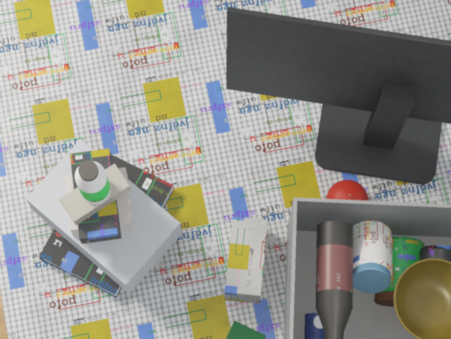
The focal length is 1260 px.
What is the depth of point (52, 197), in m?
2.139
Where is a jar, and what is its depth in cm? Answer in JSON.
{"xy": [372, 256], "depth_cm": 205.7}
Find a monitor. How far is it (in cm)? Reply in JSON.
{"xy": [351, 81], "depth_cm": 204.5}
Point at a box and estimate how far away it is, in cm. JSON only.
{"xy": [87, 209], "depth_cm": 201.0}
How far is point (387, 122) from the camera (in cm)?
213.2
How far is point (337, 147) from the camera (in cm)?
227.5
